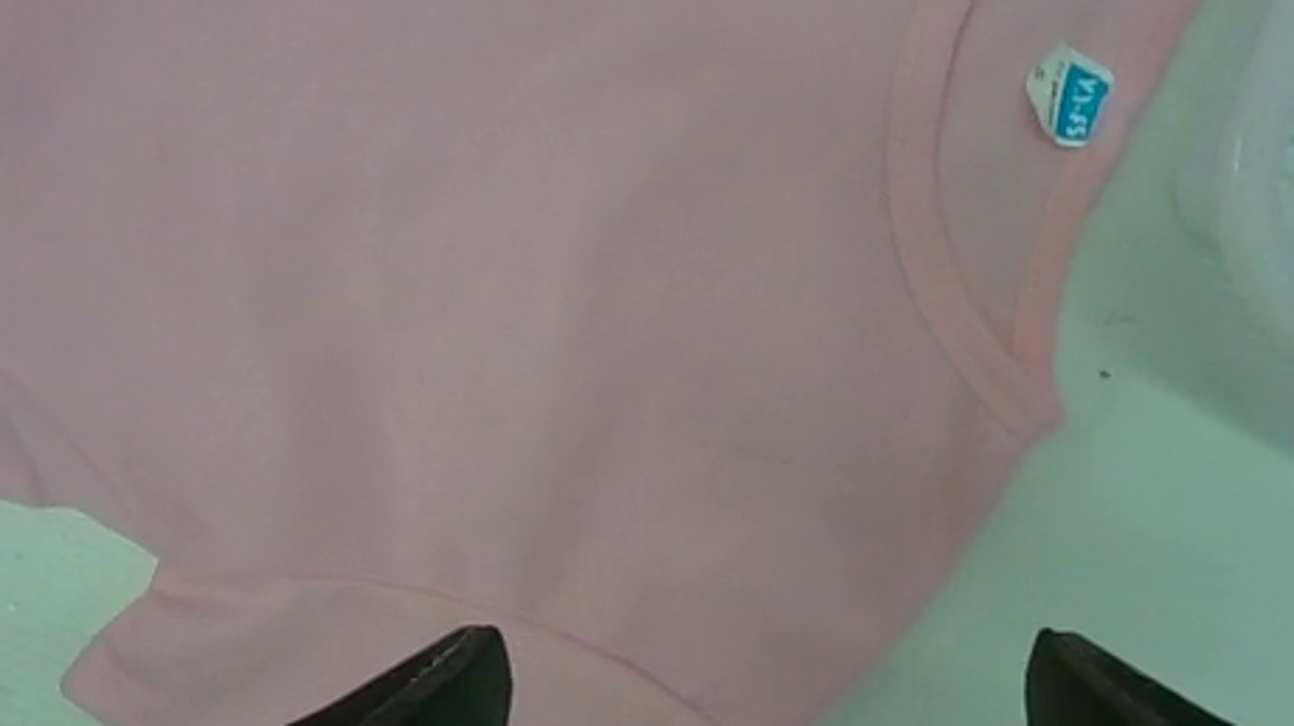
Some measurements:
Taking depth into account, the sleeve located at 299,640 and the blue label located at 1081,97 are 10.6 in apart.
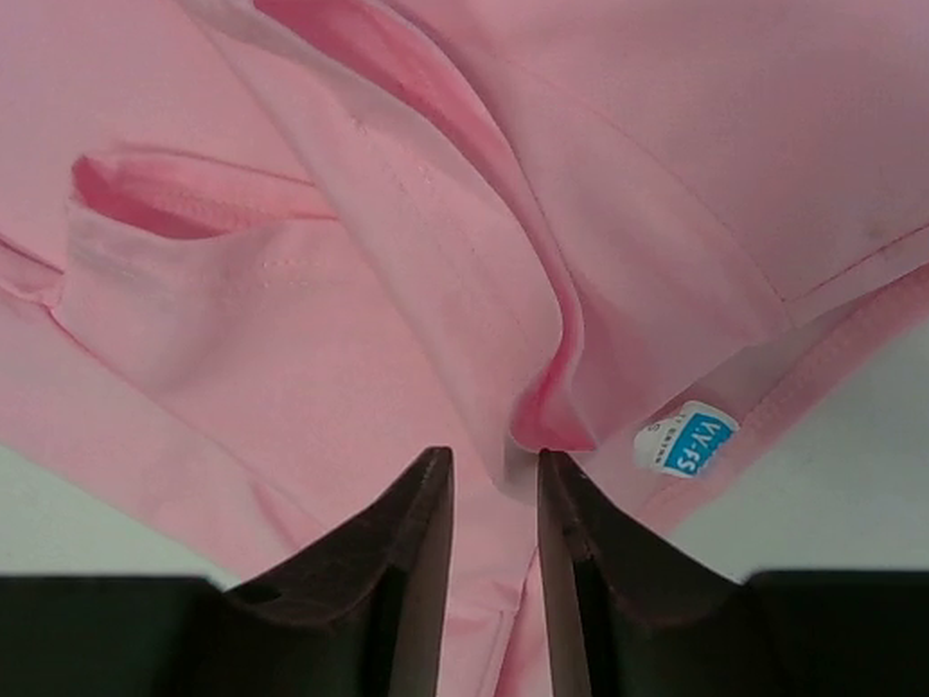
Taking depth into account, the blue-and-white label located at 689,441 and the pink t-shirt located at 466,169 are 4.1 in apart.
